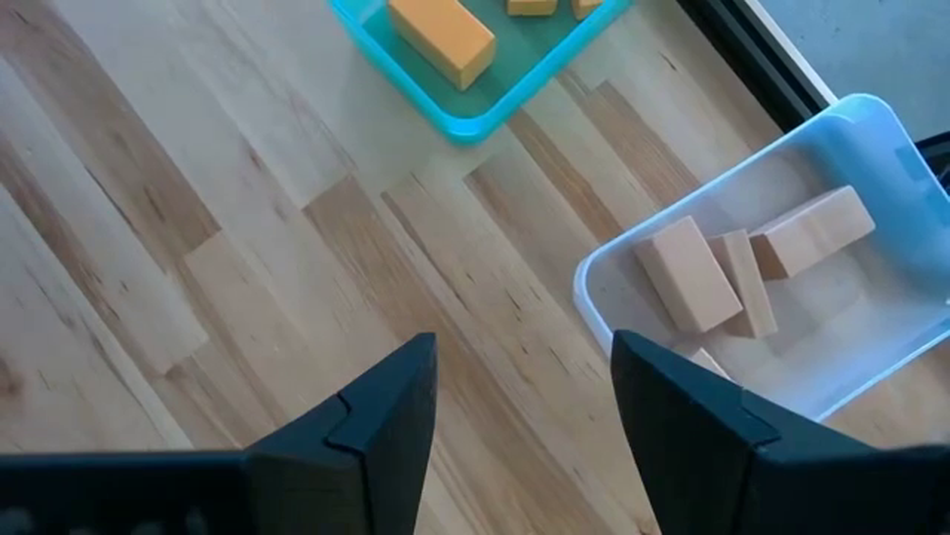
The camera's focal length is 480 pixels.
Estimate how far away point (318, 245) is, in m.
0.294
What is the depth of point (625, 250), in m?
0.303
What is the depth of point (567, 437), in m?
0.294
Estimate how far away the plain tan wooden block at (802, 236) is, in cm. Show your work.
Physical span ≈ 6.6 cm
Edges: (758, 262), (861, 203)
Span in the image = √((861 − 758)² + (262 − 203)²) = 119 px
Distance = focal length × physical span / span in the image = 480 × 6.6 / 119 = 26.6 cm
